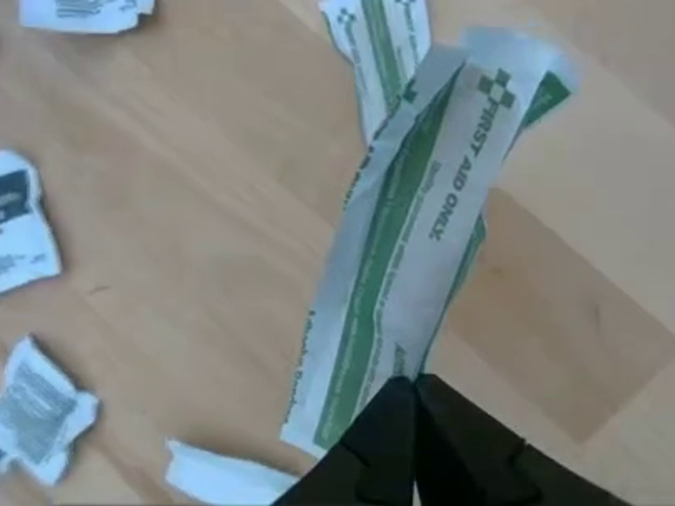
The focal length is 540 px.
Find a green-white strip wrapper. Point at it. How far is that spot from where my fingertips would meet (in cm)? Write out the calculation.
Where the fingertips would meet: at (409, 396), depth ~ 10.9 cm
Green-white strip wrapper: at (425, 251), depth ~ 10.8 cm
Forward = object depth - fingertip depth = 10.8 - 10.9 = -0.1 cm
Right of the fingertips ~ 0.3 cm
Down from the fingertips ~ -2.9 cm
Distance = sqrt(forward**2 + right**2 + down**2) = sqrt((-0.1)**2 + 0.3**2 + (-2.9)**2) = 2.9 cm
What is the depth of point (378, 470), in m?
0.066
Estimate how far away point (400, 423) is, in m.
0.081
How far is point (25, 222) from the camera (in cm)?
22.2
